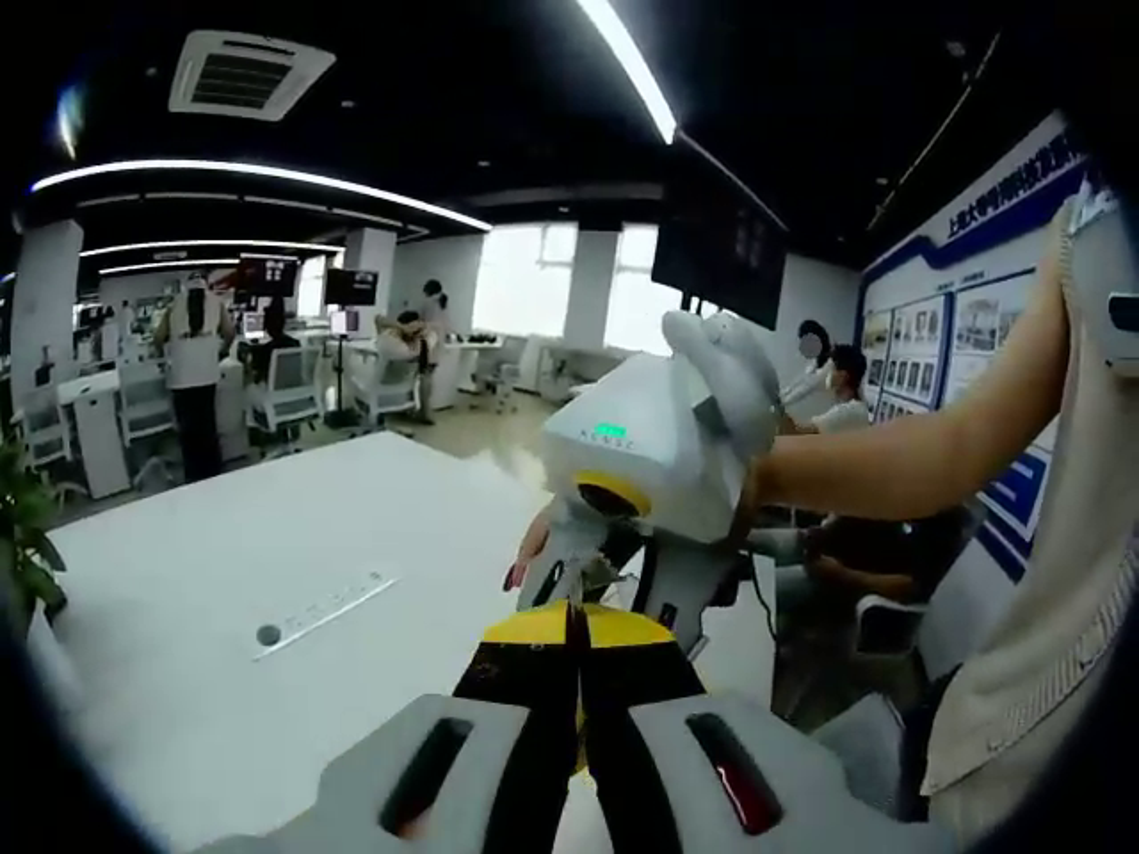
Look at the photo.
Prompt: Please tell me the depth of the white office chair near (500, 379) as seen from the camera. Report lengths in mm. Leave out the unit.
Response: 4582

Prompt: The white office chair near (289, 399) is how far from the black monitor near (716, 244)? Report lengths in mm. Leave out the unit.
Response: 2637

